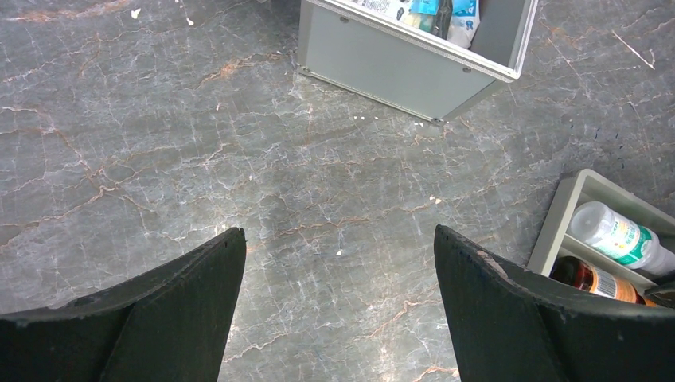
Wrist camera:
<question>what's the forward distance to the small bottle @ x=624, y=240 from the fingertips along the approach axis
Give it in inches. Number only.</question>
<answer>3.4</answer>
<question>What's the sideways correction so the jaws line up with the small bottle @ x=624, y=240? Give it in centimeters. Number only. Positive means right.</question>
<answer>26.8</answer>
